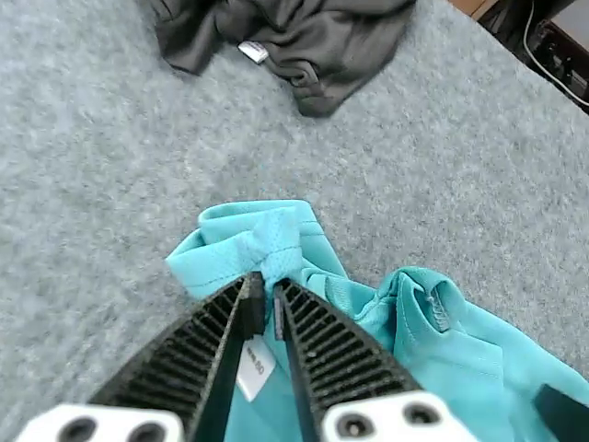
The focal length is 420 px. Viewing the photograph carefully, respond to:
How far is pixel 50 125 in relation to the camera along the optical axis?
21.5cm

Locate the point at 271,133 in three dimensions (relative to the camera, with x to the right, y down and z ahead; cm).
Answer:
(-0.7, -5.0, 25.5)

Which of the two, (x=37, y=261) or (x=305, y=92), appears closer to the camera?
(x=37, y=261)

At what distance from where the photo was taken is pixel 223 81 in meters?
0.257

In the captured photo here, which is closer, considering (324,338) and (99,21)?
(324,338)

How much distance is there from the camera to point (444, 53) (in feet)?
1.050

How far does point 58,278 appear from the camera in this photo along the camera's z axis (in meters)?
0.190

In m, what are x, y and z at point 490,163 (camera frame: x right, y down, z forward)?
(0.148, -0.038, 0.302)

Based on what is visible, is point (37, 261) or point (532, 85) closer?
point (37, 261)

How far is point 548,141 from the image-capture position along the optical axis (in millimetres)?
325

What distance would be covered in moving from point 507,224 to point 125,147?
251 millimetres

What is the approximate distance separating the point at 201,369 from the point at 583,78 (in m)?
1.384

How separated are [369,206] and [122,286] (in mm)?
146

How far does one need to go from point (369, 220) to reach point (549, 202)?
15.5cm

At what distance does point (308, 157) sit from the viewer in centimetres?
25.7

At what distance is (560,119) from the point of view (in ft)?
1.102

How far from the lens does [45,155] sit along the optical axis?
208 millimetres
